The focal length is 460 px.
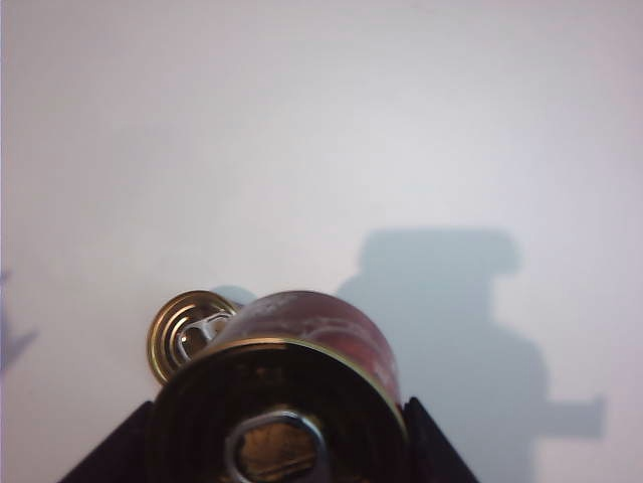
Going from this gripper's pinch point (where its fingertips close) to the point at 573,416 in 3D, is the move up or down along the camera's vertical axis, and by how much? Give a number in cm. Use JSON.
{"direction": "down", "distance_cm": 5.3}

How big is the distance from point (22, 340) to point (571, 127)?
36.5 cm

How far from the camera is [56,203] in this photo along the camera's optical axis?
31.6 centimetres

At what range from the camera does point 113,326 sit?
0.288 meters

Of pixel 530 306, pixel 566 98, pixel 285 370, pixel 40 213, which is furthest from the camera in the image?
pixel 40 213

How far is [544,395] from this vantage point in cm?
24.1

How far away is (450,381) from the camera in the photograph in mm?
249

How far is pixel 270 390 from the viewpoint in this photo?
0.085m

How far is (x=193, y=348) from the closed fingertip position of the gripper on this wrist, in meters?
0.153

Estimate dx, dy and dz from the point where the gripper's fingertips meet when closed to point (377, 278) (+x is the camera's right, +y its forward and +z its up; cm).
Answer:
(3.8, 17.3, 1.5)

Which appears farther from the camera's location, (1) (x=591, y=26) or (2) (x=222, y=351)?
(1) (x=591, y=26)

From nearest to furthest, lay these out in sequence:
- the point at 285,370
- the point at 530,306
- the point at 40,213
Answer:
the point at 285,370 → the point at 530,306 → the point at 40,213

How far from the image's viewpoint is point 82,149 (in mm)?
324

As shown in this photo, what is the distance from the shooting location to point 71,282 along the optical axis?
0.983 feet

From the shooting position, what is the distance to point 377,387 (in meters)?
0.087

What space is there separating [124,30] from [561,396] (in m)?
0.377

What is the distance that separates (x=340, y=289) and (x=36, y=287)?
0.202m

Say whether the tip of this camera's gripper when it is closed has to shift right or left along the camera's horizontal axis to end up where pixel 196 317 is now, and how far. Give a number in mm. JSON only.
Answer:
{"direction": "left", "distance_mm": 60}

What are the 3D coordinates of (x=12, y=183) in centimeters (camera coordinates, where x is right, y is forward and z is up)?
(-22.4, 32.6, 4.0)

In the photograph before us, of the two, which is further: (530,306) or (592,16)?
(592,16)

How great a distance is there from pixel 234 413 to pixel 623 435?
0.231m

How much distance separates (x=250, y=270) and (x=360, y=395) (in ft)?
0.666

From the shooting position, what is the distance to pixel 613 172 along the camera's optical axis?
0.261m

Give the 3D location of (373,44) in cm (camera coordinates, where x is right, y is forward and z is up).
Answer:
(3.1, 30.6, 13.0)

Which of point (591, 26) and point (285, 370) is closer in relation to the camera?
point (285, 370)

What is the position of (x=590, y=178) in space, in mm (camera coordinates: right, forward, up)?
(150, 263, 35)

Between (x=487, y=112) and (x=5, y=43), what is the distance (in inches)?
14.59
